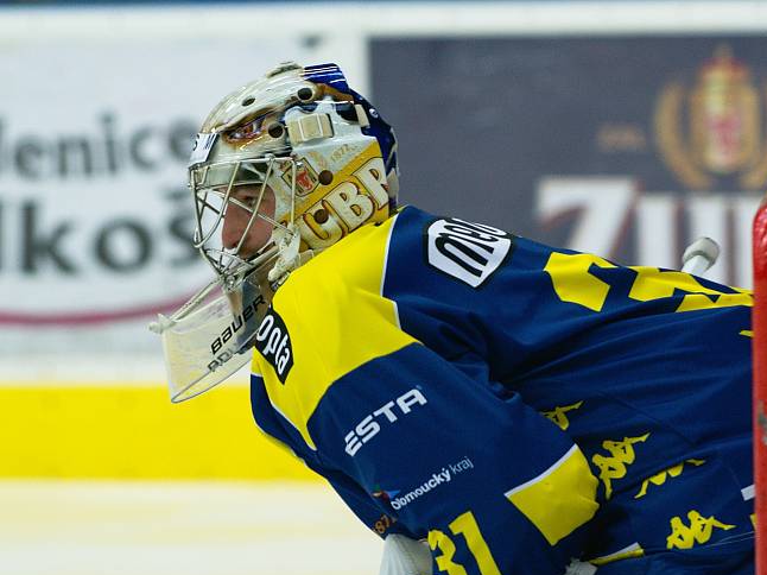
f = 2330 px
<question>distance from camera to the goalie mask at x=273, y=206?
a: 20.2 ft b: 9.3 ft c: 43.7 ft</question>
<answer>b</answer>
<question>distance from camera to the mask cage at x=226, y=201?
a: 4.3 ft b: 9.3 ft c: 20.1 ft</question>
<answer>b</answer>
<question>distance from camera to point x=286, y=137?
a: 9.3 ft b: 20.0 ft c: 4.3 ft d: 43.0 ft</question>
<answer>a</answer>
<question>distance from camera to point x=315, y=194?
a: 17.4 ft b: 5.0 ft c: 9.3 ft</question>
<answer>c</answer>
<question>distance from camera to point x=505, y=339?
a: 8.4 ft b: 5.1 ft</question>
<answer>a</answer>
